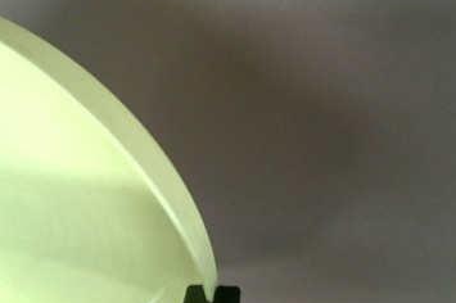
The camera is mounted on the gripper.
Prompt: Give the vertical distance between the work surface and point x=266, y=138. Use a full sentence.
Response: Measured up from the work surface, point x=266, y=138 is at 0.0 cm.

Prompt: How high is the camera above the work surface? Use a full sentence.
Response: The lens's height over the work surface is 23.6 cm.

